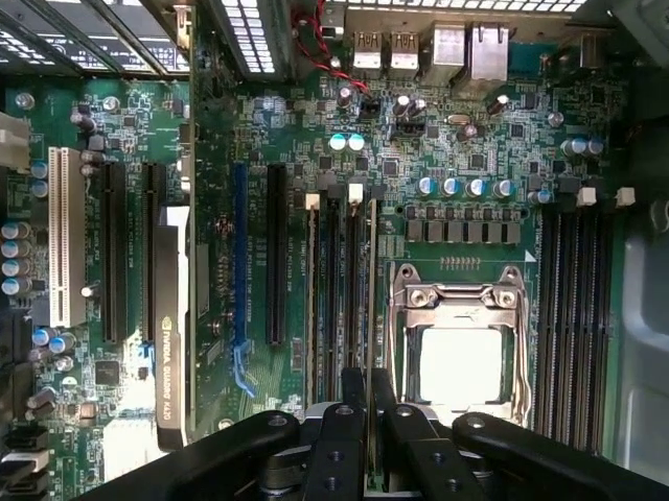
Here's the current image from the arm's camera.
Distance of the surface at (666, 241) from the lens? The camera is 19.9 cm from the surface at (666, 241).
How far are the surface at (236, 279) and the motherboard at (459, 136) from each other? It's about 13.4 cm.
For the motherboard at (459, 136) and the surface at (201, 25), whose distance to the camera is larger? The motherboard at (459, 136), it's more distant.
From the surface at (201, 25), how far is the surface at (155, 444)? 19.2 cm or so.
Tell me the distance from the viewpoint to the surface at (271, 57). 17.8 cm or so.
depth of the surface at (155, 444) Maybe 20.6 cm.
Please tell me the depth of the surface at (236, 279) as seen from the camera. 20.6 cm or so.
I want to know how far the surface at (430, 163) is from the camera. 21.3 cm.
